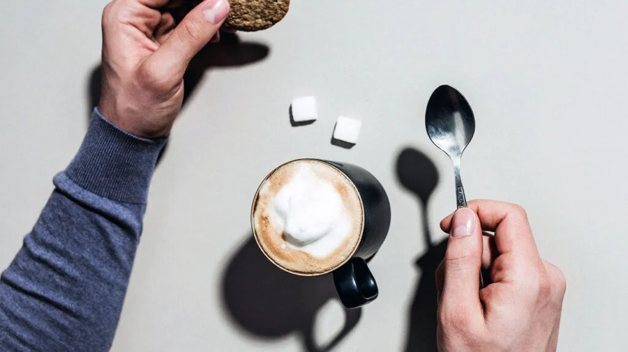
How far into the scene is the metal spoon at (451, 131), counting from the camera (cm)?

It's roughly 51.9 centimeters from the lens.

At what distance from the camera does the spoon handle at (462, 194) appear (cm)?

50.2 centimeters or so.

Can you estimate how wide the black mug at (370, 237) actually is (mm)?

About 81 millimeters across.

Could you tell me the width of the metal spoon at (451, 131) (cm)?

Probably around 3.1 centimeters.

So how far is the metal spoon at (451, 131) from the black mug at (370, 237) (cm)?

Just about 10.0 centimeters.

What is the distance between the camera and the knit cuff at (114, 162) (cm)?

About 53.0 centimeters from the camera.

